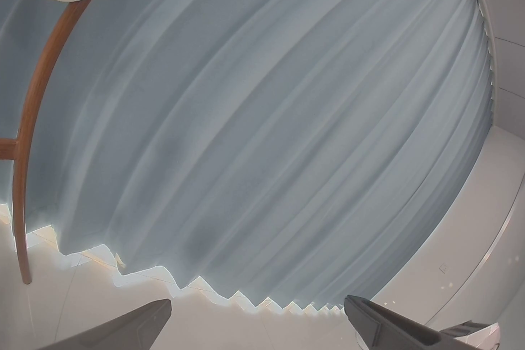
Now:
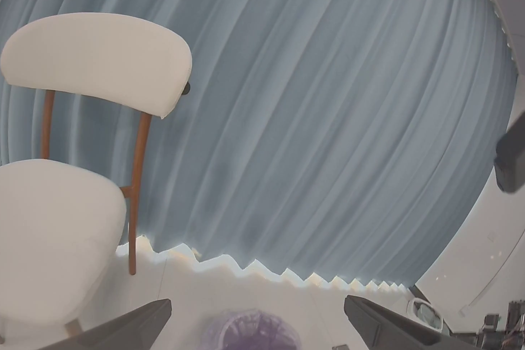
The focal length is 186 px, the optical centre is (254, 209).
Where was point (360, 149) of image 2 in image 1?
[352, 159]
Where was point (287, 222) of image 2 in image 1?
[246, 234]
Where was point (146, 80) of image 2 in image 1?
out of view
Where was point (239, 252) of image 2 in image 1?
[179, 265]
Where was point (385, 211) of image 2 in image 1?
[356, 235]
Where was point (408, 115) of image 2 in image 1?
[405, 135]
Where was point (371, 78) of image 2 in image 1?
[380, 83]
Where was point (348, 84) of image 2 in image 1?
[360, 77]
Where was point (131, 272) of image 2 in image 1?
[25, 281]
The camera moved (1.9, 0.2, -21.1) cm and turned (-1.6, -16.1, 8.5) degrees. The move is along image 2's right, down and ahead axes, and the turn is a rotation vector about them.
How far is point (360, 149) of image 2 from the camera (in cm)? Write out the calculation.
Match in image 1: (352, 159)
Lens distortion: too large to triangulate
Estimated depth ~ 66.8 cm
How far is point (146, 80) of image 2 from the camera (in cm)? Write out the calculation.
Match in image 1: out of view, so can't triangulate
Estimated depth ~ 26.3 cm
